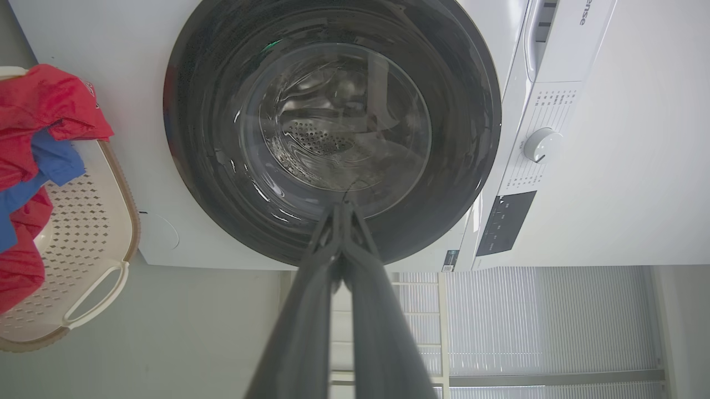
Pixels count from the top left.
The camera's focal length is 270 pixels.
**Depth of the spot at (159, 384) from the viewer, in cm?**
I'd say 67.5 centimetres.

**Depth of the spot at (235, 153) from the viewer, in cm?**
I'd say 43.3 centimetres.

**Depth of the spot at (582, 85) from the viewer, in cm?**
I'd say 39.1 centimetres.

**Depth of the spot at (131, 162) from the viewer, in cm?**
I'd say 47.2 centimetres.

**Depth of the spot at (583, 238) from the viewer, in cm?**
I'd say 58.9 centimetres.

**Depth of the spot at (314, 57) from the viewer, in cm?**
I'd say 39.2 centimetres.

